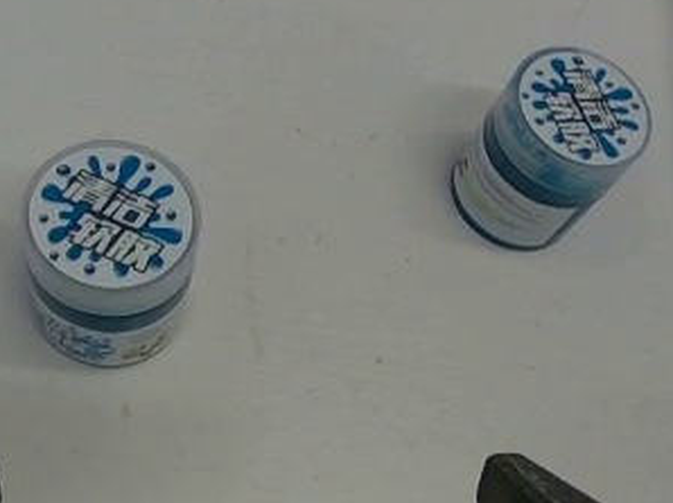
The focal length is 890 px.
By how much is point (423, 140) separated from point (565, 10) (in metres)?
0.13

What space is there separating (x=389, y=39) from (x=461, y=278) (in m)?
0.14

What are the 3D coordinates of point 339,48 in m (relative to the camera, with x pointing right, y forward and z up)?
(0.001, 0.470, 0.102)

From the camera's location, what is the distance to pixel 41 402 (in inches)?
13.61

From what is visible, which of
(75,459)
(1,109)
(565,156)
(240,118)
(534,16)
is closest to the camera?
(75,459)

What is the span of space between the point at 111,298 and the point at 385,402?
13.4 centimetres

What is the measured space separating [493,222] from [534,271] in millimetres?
33

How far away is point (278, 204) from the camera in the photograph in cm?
41.7

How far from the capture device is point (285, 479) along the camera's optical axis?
0.35 meters

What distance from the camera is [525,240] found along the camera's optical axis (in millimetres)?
427

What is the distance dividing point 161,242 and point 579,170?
17.7 cm

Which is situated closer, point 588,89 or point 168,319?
point 168,319

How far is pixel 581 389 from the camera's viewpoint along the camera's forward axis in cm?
40.9

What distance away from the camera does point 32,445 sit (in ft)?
1.10

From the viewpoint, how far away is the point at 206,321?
38.0cm

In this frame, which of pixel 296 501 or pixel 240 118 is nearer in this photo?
pixel 296 501

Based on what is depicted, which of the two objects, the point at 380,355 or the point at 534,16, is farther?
the point at 534,16

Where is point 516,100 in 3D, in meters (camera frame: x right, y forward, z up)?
(0.074, 0.388, 0.062)

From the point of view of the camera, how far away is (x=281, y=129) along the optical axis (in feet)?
1.43

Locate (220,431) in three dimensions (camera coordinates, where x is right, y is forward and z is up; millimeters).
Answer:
(-48, 358, -75)

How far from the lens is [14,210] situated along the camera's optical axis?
1.257 ft

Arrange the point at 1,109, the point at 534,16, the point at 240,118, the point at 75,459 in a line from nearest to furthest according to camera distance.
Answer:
the point at 75,459
the point at 1,109
the point at 240,118
the point at 534,16

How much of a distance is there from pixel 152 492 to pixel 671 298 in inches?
10.56
